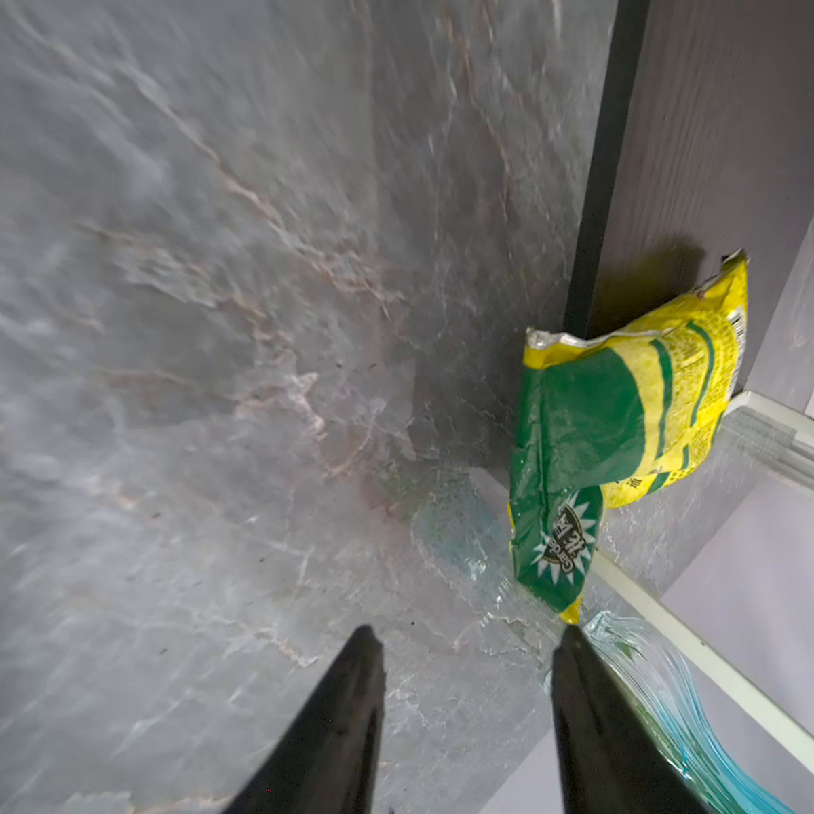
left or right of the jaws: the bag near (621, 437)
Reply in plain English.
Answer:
To center on the bag near (621, 437), the arm must translate right.
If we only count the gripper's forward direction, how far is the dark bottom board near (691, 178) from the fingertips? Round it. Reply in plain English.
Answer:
The axial distance from the jaws to the dark bottom board near (691, 178) is 13 centimeters.
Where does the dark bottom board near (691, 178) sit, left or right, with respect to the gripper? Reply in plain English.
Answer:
With the gripper as reference, the dark bottom board near (691, 178) sits to the right.
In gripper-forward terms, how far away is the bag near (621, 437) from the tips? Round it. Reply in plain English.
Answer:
Projected onto the approach axis, the distance from the fingertips to the bag near (621, 437) comes to 7 centimeters.
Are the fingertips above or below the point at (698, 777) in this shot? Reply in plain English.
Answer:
The fingertips appear above the point at (698, 777) in the shot.
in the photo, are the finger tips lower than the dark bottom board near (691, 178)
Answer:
Yes.
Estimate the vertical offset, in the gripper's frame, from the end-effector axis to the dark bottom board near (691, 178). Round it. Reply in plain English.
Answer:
The TCP, moving up or down in gripper coordinates to center on the dark bottom board near (691, 178), needs to go 8 centimeters up.
